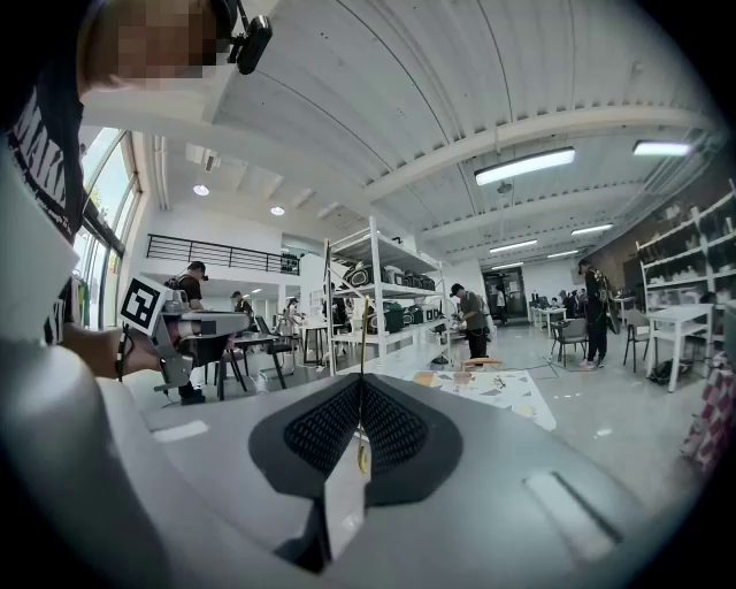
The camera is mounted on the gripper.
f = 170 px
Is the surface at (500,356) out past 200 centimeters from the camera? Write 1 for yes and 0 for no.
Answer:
1
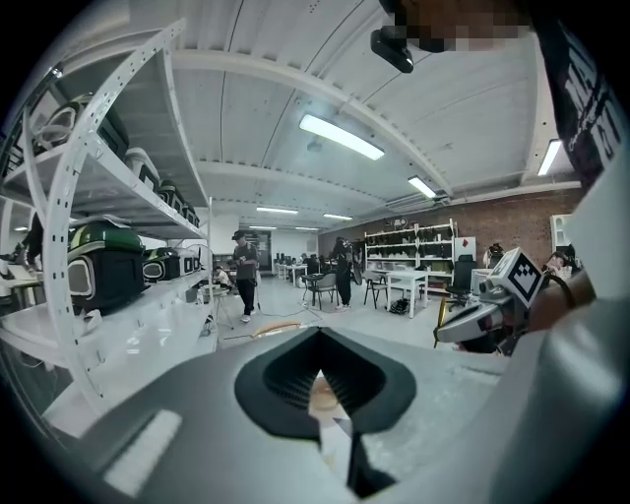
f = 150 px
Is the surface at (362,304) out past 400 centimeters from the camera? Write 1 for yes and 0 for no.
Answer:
0
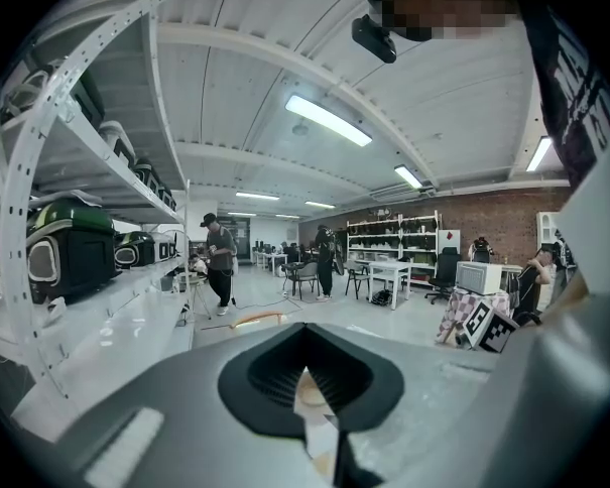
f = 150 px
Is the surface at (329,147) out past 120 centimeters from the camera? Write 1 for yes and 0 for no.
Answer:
1
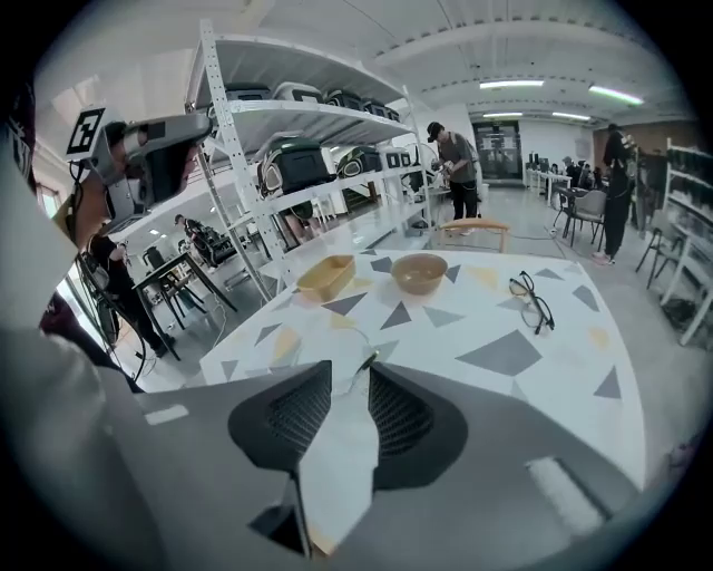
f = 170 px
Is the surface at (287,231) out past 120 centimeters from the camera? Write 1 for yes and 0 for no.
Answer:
1
